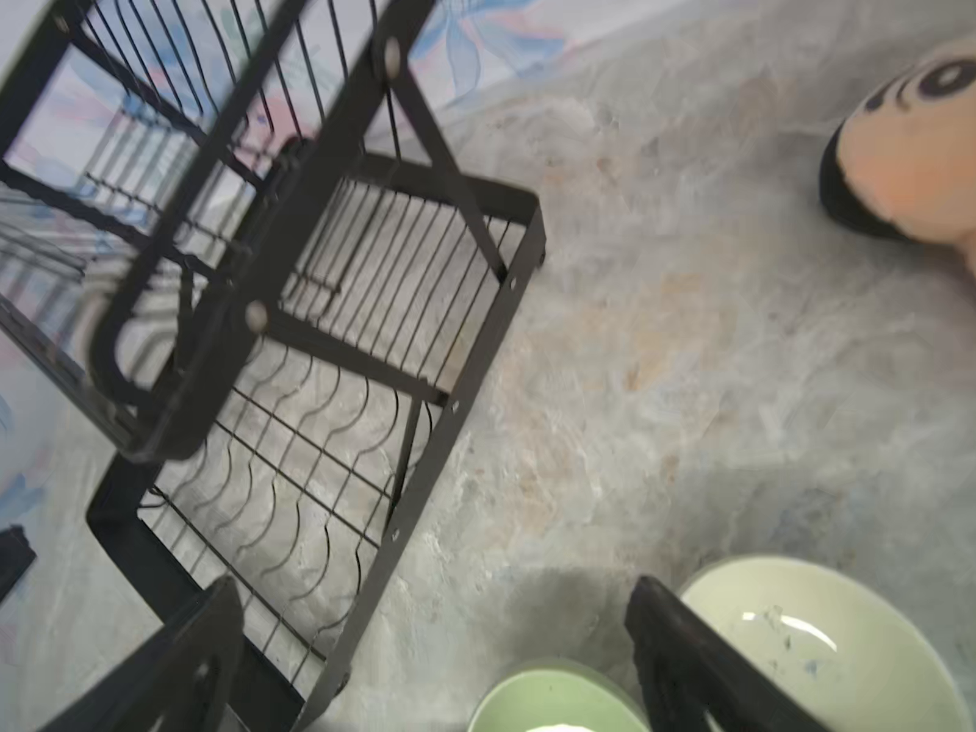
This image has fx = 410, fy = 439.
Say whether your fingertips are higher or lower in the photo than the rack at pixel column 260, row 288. Lower.
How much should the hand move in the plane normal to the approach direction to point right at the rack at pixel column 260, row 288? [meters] 0.07 meters left / 0.04 meters up.
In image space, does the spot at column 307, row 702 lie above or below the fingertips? Below.
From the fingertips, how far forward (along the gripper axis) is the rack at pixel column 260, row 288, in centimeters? 10 centimeters forward.
